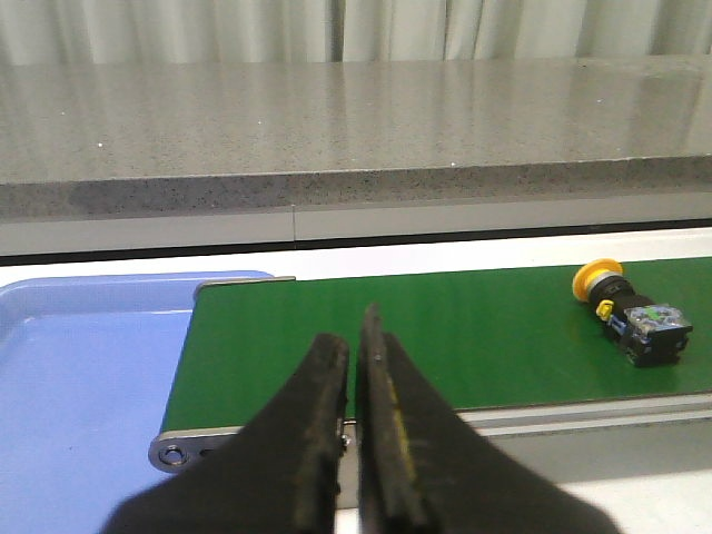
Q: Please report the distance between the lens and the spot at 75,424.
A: The spot at 75,424 has a depth from the camera of 0.39m.
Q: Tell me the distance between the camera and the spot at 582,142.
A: The spot at 582,142 appears at a camera distance of 0.66m.
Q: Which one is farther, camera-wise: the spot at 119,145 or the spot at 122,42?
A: Comparing how far the spot at 119,145 and the spot at 122,42 are from the camera, the farther is the spot at 122,42.
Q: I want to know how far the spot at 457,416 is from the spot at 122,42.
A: A string stretched from the spot at 457,416 to the spot at 122,42 would measure 1.20m.
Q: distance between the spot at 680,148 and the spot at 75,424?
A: Measured point to point, the spot at 680,148 and the spot at 75,424 are 0.67m apart.
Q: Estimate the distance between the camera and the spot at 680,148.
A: The distance from the camera to the spot at 680,148 is 0.64m.
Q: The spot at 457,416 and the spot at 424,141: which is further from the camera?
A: Ranking the spot at 457,416 and the spot at 424,141 by depth, the farther comes out as the spot at 424,141.
